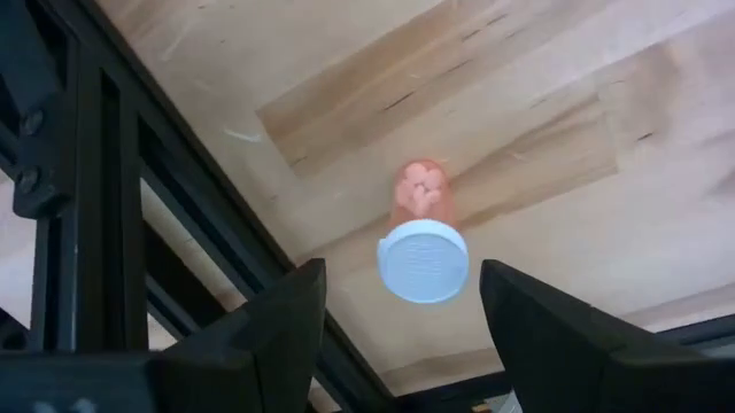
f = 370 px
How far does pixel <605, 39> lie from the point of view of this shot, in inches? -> About 5.3 in.
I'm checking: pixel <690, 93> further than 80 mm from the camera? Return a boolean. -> true
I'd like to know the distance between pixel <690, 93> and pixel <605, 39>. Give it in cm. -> Straight line: 4.0 cm.
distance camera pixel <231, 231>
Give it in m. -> I'd estimate 0.181 m.
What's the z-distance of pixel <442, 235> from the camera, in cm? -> I'd estimate 11.3 cm.
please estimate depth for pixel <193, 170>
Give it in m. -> That's 0.170 m.
